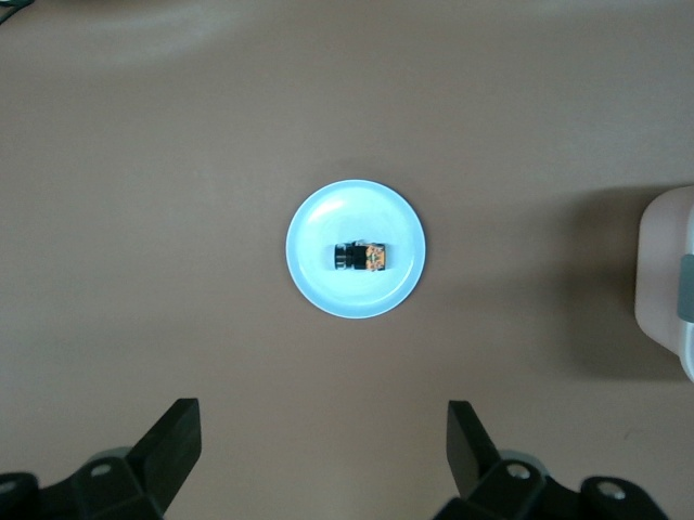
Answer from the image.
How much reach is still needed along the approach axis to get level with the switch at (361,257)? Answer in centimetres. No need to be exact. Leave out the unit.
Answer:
39
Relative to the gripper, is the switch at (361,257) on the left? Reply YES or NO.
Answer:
NO
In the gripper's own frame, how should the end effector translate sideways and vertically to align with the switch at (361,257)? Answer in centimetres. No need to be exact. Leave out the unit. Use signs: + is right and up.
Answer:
[2, 4]
